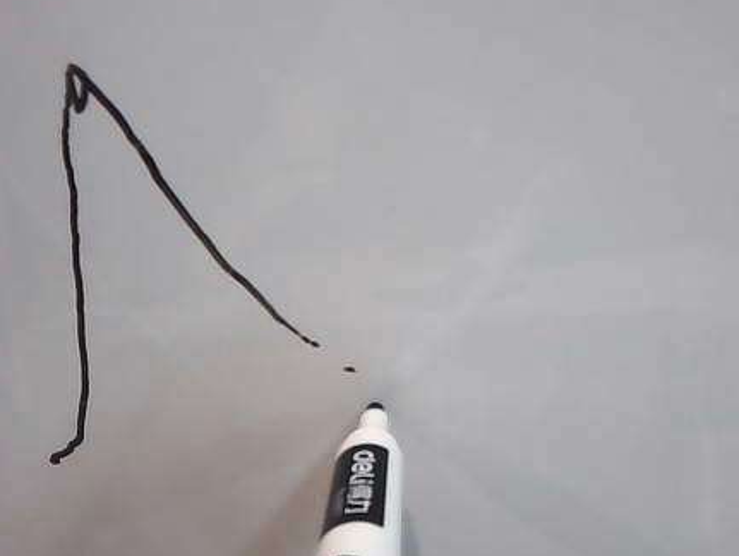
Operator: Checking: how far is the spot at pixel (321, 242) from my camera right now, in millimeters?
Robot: 176 millimeters
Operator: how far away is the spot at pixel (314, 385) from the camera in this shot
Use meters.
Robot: 0.191 meters
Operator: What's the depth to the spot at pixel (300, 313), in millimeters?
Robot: 185 millimeters
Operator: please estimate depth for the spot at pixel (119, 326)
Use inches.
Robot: 7.9 inches
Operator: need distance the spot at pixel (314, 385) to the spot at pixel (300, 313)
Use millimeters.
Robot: 19 millimeters
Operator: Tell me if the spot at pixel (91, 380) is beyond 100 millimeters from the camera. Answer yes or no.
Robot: yes
